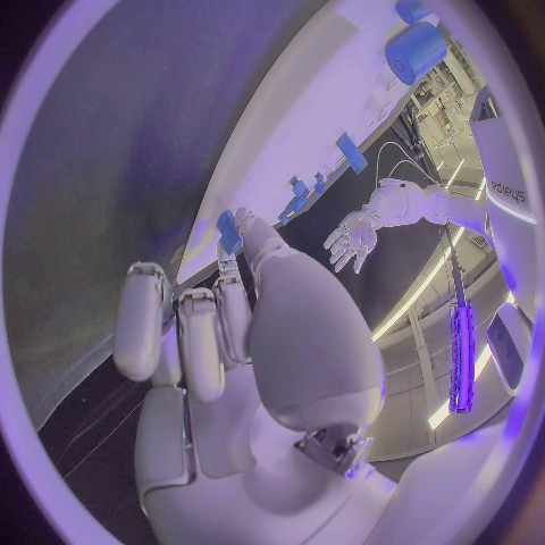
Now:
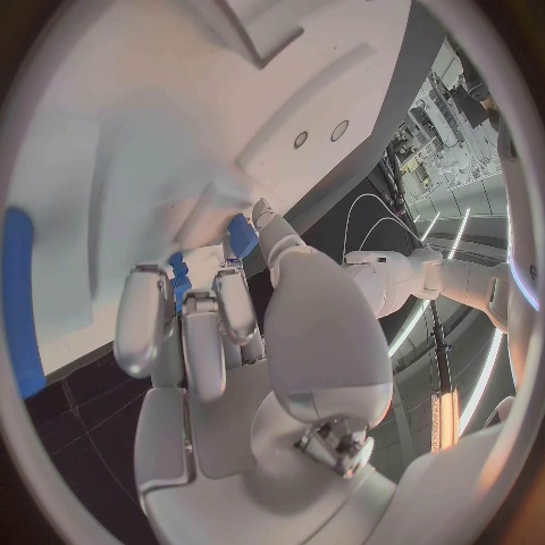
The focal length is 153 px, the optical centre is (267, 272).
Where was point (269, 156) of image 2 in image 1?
[360, 132]
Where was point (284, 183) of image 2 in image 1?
[357, 141]
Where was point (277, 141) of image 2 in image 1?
[364, 128]
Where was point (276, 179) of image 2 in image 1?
[356, 140]
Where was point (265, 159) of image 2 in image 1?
[359, 133]
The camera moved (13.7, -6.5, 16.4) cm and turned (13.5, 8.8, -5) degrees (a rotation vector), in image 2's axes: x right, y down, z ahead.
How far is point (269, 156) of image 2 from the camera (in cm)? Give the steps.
Same point in image 1: (360, 132)
Lens distortion: too large to triangulate
Depth by eye ≈ 8.8 cm
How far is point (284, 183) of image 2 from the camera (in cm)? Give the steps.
Same point in image 1: (357, 141)
Lens distortion: too large to triangulate
Depth by eye ≈ 13.4 cm
